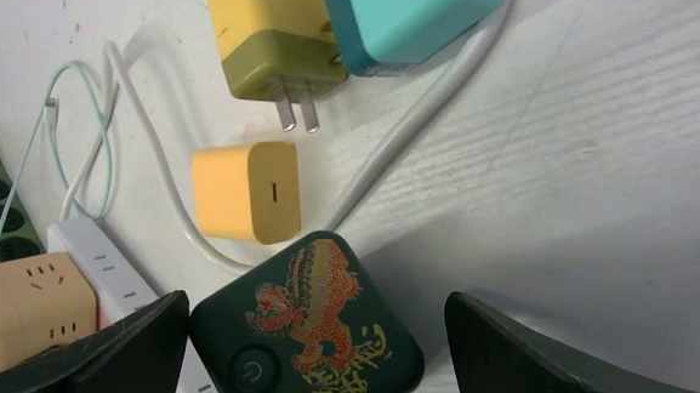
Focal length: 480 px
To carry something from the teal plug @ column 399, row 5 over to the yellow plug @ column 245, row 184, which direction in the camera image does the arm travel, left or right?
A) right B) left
B)
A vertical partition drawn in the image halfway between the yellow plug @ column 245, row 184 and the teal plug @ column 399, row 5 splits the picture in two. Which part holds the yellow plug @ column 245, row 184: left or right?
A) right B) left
B)
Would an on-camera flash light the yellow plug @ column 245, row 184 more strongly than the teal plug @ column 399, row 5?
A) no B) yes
A)
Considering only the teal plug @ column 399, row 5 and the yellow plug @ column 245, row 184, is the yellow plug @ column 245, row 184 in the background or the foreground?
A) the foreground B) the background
B)
